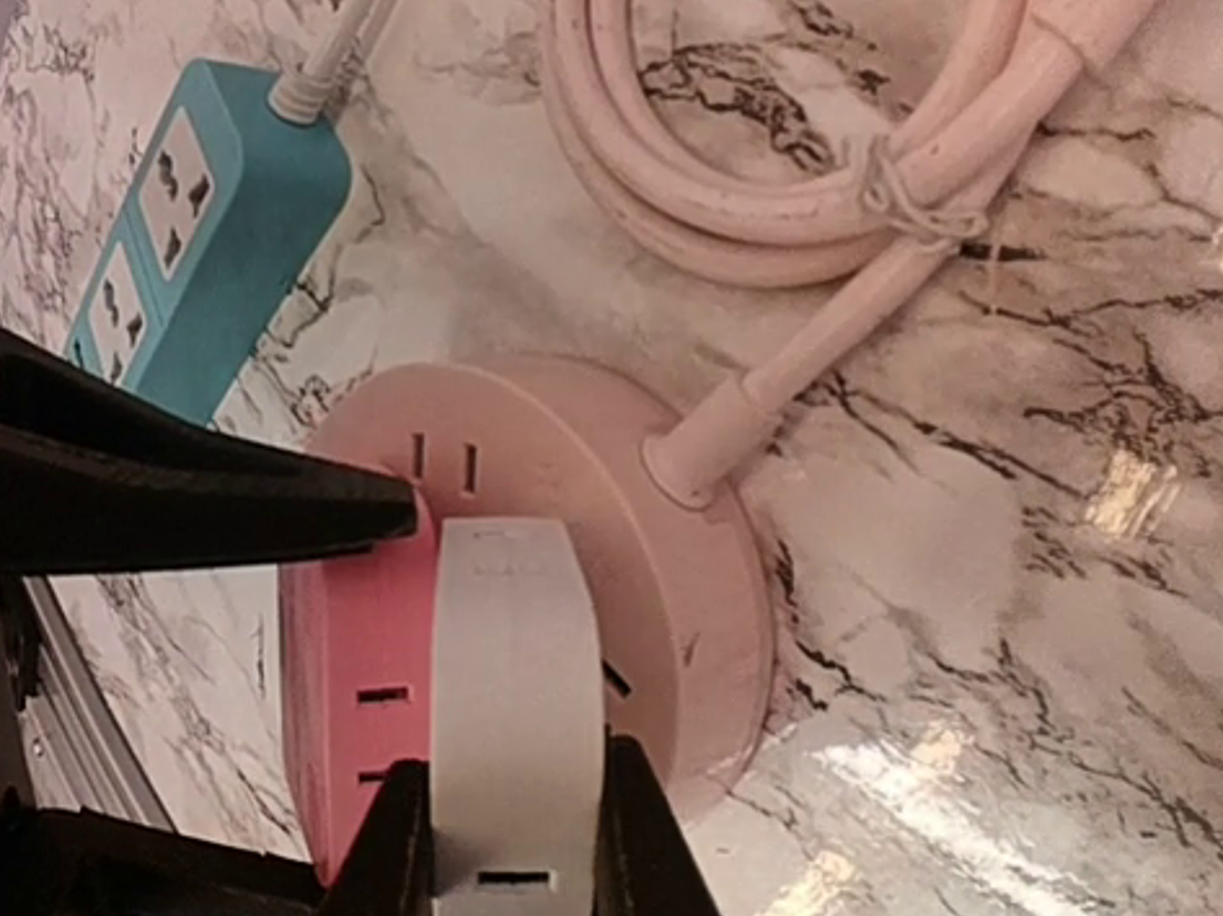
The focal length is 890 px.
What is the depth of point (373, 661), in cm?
11.1
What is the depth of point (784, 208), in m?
0.124
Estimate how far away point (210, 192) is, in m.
0.203
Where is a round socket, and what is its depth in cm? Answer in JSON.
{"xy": [531, 436], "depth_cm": 13.4}
